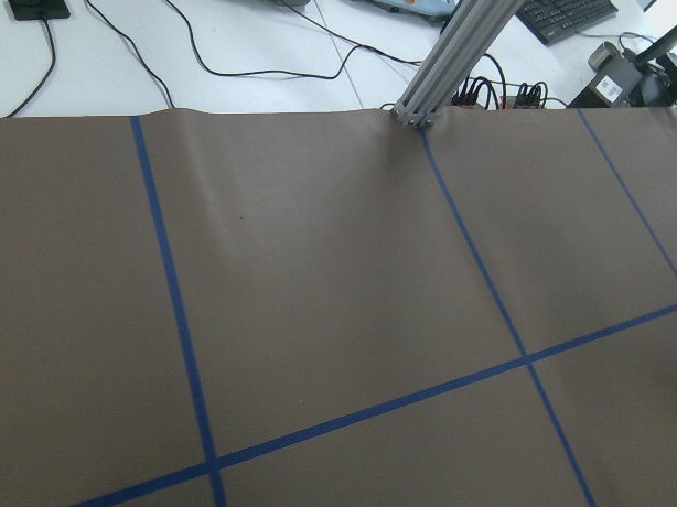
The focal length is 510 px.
quick q: the spot at pixel (556, 25) under 80 inches from the cam? (yes/no)
yes
How far from the spot at pixel (606, 503) is the spot at pixel (250, 208)? (Unit: inches) Round it. Reply in plain English.
Roughly 21 inches in a straight line.
distance camera the spot at pixel (196, 214)
(Unit: inches) Round it. Reply in plain English.
Roughly 22 inches from the viewpoint.
How far is the spot at pixel (606, 503) from me, looking through this camera? (Unit: inches) Round it. Reply in plain English.
The spot at pixel (606, 503) sits about 23 inches away.
camera to the spot at pixel (250, 208) distance pls
(Unit: inches) Round it. Reply in plain English.
About 24 inches.
Depth estimate for the spot at pixel (269, 396), please. (Unit: inches) Round it. Reply in plain English.
Roughly 20 inches from the viewpoint.
What is the distance between the camera and the spot at pixel (164, 226)? (Unit: inches) Round it. Reply in plain English.
Close to 22 inches.
The spot at pixel (55, 119) — depth? (Unit: inches) Round it. Reply in plain English.
22 inches from the camera.
